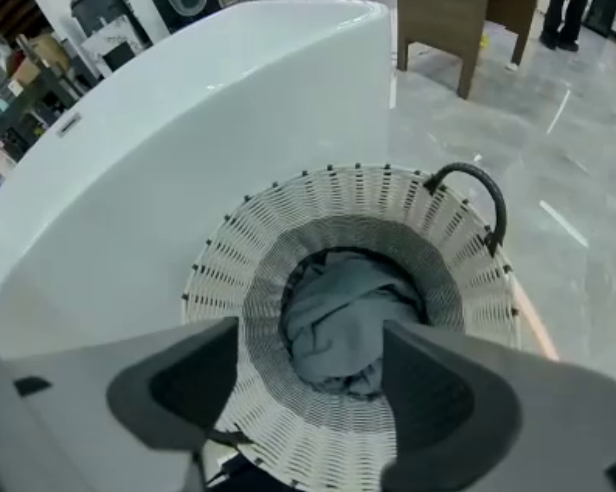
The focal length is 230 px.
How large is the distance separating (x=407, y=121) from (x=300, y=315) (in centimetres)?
91.2

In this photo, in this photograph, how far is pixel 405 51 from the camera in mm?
944

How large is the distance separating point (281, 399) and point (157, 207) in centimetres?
35.6

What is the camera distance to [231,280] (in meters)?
0.390

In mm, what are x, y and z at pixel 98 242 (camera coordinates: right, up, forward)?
(-259, -5, 236)

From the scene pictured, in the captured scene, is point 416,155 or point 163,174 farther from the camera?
point 416,155

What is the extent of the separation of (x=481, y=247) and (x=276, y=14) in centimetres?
71.3

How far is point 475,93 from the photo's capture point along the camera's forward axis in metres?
0.877

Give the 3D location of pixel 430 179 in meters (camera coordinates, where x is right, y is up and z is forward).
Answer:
(0.172, 0.089, 0.293)

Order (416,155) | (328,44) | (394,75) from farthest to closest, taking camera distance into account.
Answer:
(394,75) → (416,155) → (328,44)

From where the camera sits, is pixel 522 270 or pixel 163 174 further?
pixel 522 270

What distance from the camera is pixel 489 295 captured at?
10.53 inches

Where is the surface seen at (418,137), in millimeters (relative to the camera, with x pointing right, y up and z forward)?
(459, 438, 841)

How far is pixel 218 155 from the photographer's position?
257mm

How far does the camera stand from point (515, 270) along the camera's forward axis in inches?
22.58

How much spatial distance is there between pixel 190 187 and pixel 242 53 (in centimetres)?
67.9

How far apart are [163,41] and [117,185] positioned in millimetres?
743

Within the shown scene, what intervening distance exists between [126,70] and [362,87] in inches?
31.05

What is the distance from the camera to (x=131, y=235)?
25.8 centimetres

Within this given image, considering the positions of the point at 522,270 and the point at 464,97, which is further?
the point at 464,97

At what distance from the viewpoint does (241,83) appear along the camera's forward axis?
0.204m

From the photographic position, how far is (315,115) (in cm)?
29.5

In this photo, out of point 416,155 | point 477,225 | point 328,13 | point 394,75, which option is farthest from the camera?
point 394,75
